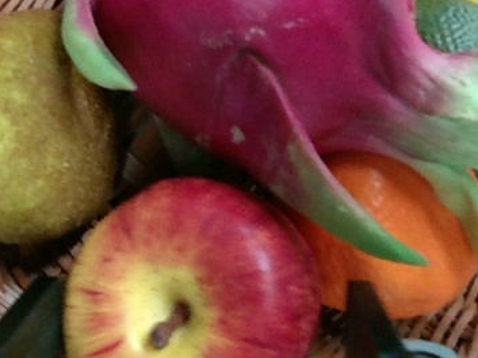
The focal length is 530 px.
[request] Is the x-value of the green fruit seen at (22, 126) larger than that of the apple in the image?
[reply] No
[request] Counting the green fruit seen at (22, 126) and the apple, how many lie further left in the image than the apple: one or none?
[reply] One
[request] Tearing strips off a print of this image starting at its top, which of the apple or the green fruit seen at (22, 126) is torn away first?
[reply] The green fruit
